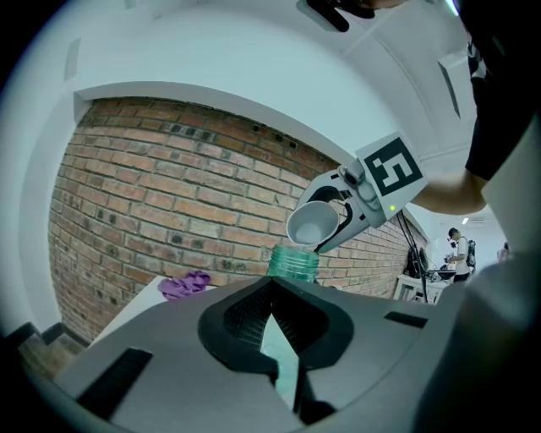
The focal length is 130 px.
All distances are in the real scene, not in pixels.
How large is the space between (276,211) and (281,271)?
15.07 inches

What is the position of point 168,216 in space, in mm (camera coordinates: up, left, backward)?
(-1, 351, -380)

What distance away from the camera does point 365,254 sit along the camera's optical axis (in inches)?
29.02

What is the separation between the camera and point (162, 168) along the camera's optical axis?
375 mm

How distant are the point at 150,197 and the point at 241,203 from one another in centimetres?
34.1

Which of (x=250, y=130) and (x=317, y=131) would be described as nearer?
(x=317, y=131)

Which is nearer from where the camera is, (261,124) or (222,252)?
(222,252)

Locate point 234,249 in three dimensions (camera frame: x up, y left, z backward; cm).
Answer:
(-12.4, 12.7, -45.5)

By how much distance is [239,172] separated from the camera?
1.553 ft

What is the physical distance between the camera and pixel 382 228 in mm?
838

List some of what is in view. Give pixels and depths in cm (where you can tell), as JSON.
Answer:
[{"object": "cup", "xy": [311, 223]}, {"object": "brick wall", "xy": [170, 194], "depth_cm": 38.4}]

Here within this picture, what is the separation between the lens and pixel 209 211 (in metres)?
0.430

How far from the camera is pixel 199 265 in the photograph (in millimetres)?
408

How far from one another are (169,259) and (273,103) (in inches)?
26.71

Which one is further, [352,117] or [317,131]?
[352,117]

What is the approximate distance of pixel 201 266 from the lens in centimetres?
41.1

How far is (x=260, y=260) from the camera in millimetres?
487

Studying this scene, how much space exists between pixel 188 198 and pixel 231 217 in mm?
171
